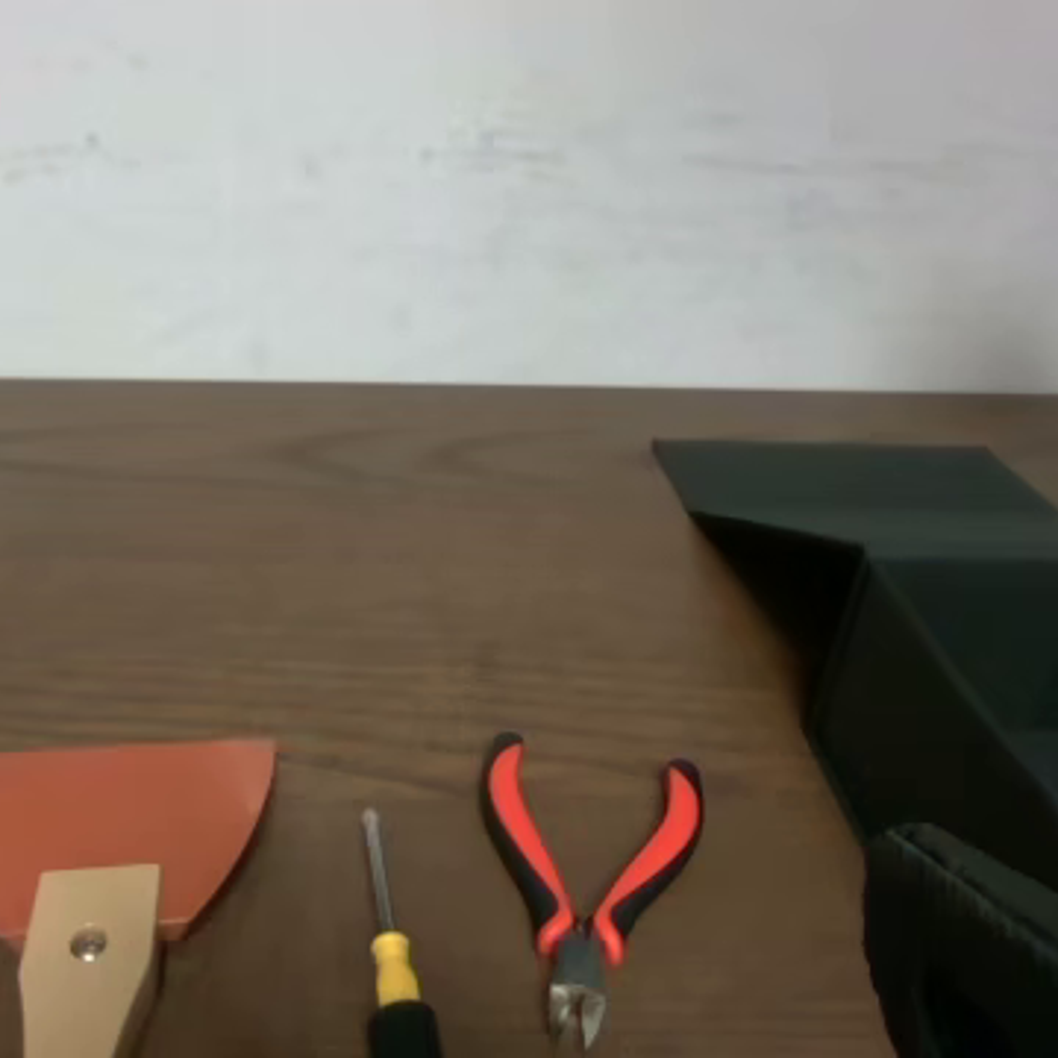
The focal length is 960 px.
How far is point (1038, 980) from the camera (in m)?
0.070
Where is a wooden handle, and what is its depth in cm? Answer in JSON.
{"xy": [89, 950], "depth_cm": 25.6}
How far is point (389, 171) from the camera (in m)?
0.603
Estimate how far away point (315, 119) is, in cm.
58.9
